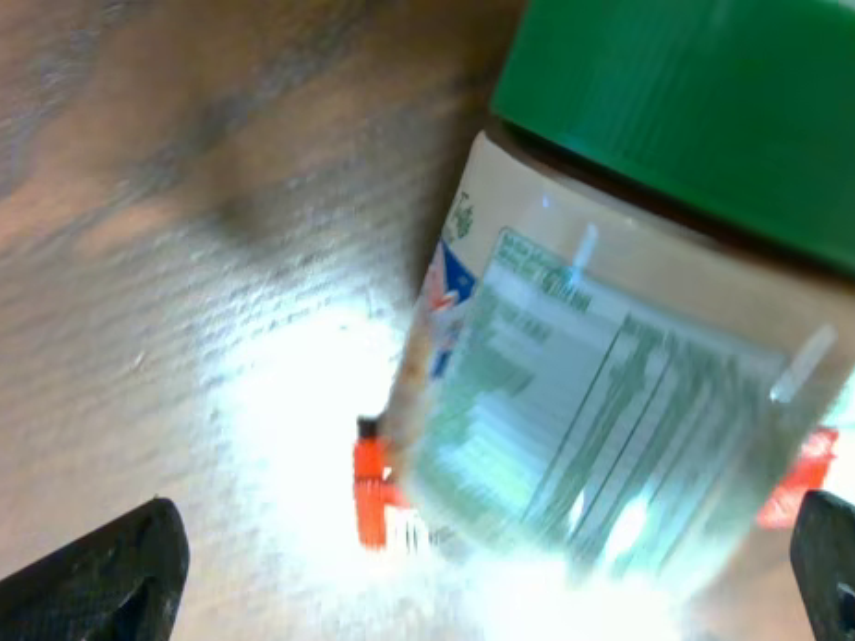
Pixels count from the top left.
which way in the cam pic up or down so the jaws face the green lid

up

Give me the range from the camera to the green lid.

7.0 centimeters

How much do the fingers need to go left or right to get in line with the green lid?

3.4 centimeters to the right

